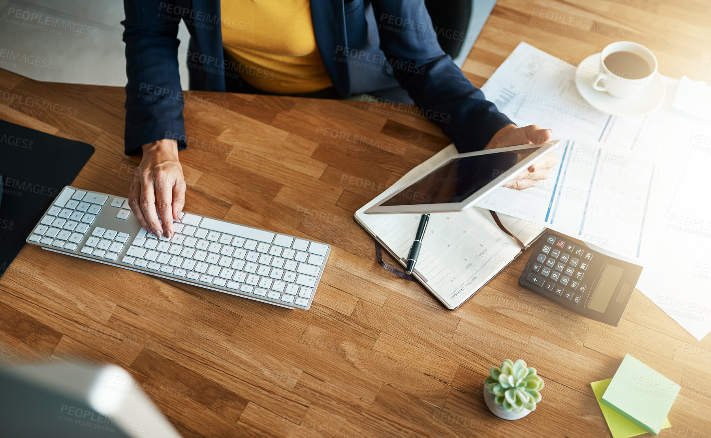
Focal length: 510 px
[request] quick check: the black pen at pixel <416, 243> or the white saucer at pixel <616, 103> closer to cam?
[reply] black pen
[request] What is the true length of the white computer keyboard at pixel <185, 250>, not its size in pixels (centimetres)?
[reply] 41.6
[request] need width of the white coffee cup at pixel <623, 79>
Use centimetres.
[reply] 9.4
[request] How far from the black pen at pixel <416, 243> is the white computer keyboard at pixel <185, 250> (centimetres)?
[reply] 34.0
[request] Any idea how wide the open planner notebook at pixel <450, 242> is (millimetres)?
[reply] 241
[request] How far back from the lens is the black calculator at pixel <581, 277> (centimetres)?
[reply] 71.0
